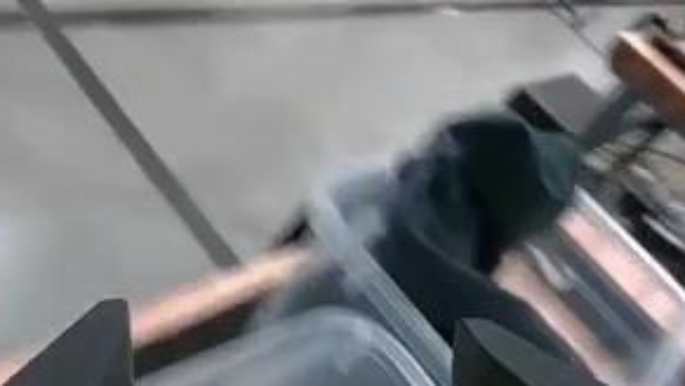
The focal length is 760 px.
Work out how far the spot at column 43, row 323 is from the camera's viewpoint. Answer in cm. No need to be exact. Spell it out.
one hundred thirty-seven centimetres
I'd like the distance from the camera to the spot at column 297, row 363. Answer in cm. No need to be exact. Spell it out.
thirty-one centimetres
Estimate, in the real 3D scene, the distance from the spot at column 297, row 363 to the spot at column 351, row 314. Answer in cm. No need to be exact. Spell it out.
three centimetres
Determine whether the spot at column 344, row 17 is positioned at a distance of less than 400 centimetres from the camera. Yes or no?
yes
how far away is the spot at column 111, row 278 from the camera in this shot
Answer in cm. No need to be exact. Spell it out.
one hundred fifty-three centimetres
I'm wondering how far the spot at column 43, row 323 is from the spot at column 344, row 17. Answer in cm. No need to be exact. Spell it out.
two hundred six centimetres
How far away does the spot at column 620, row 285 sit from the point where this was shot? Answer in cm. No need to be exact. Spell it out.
fifty-one centimetres
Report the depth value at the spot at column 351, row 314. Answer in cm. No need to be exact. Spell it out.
thirty-two centimetres
